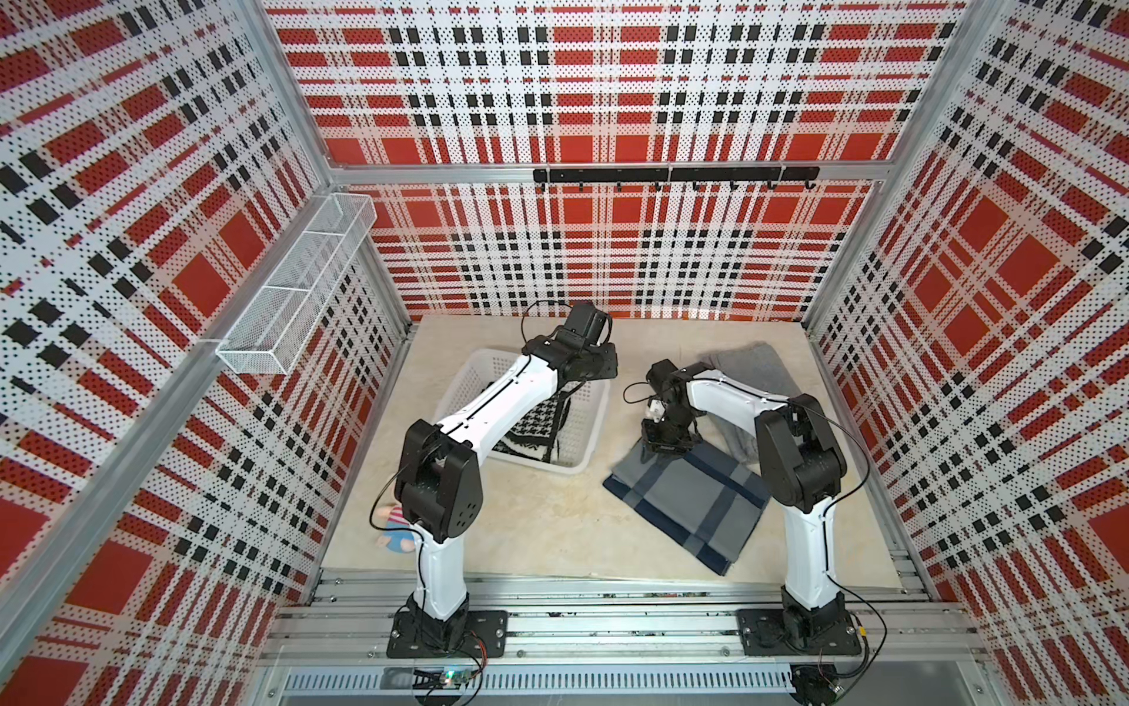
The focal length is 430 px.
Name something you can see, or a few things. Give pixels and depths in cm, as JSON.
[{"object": "black hook rail", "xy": [658, 175], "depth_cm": 90.0}, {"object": "white wire mesh shelf", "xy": [269, 336], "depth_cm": 69.7}, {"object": "aluminium rail frame", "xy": [579, 639], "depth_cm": 74.6}, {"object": "green circuit board", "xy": [423, 678], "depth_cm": 73.4}]
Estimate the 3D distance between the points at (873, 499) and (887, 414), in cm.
19.1
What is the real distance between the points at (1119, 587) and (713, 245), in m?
0.88
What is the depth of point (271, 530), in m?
0.76
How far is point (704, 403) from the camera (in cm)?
71.0
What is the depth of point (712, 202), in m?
1.00
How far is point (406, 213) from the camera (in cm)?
100.6
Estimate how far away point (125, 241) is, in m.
0.53
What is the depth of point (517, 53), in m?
0.76
